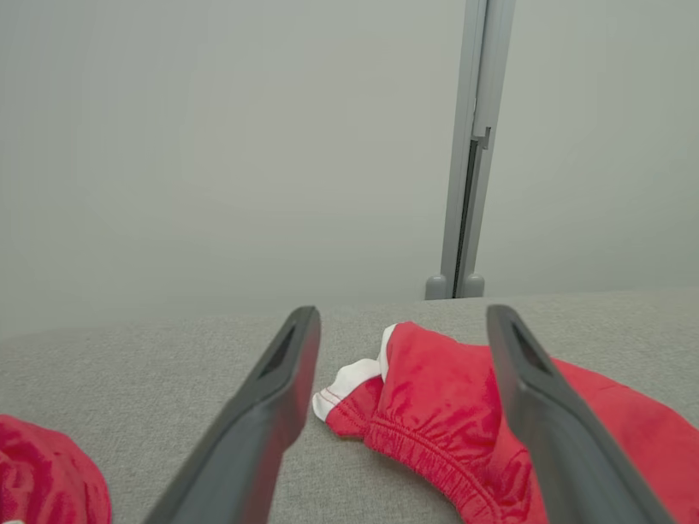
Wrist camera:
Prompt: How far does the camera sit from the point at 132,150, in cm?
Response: 65 centimetres.

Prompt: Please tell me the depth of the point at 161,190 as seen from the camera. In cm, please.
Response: 68 centimetres.

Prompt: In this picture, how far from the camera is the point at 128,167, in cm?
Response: 66 centimetres.

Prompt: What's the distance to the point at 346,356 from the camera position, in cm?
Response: 35 centimetres.

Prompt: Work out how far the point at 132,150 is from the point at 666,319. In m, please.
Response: 0.71 metres.

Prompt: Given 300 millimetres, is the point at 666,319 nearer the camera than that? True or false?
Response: False.

